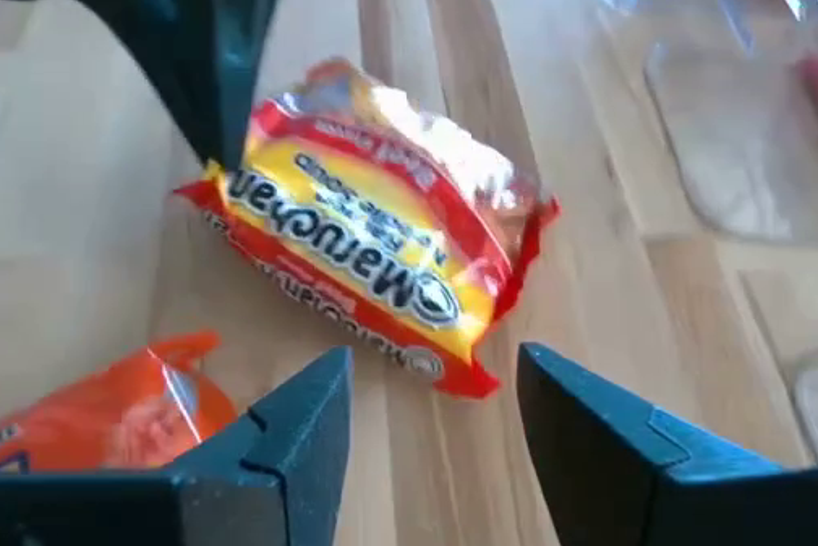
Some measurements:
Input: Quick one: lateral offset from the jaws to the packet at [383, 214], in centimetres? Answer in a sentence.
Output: The off-center distance of the packet at [383, 214] from the gripper centerline is 1.3 centimetres left.
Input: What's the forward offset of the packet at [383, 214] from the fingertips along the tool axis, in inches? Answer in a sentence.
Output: The remaining forward travel before the fingers are even with the packet at [383, 214] is 3.6 inches.
